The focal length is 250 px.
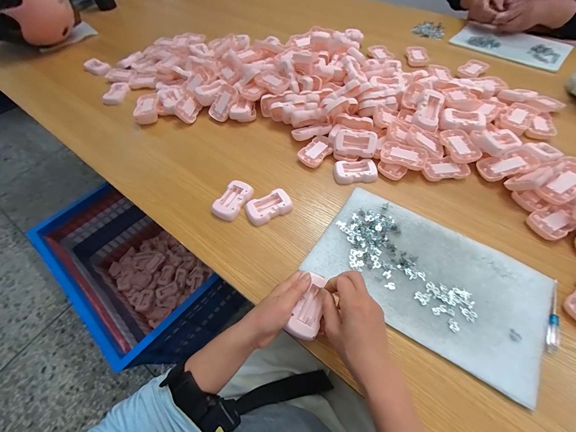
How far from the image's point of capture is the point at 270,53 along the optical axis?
749 mm

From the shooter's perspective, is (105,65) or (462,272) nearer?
(462,272)

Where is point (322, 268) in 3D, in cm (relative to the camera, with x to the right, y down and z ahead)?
(5.7, 8.5, 40.8)

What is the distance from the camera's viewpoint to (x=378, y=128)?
562 millimetres

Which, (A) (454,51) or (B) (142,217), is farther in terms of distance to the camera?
(B) (142,217)

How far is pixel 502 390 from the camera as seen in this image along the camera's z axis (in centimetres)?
31.2

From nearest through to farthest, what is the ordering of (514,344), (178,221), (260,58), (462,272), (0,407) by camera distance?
(514,344), (462,272), (178,221), (260,58), (0,407)

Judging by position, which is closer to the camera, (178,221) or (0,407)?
(178,221)

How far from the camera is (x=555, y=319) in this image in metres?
0.356

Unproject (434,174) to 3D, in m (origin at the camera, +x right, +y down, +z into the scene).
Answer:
(0.294, -0.083, 0.498)

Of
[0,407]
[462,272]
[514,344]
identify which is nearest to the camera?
[514,344]

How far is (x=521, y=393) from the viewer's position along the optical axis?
311 mm

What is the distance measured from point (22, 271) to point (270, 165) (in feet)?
4.556

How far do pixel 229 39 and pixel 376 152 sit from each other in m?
0.587

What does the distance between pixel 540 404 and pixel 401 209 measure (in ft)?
1.009

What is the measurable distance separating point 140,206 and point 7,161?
185.7 cm

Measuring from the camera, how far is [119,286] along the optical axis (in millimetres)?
990

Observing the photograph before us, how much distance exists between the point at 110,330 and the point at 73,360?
0.530 meters

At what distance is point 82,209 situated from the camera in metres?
0.889

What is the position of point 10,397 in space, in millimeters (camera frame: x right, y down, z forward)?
(-1007, 658, 904)

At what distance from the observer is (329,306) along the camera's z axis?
0.321 m

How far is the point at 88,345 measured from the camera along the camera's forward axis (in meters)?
1.001

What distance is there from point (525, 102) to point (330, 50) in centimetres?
48.3
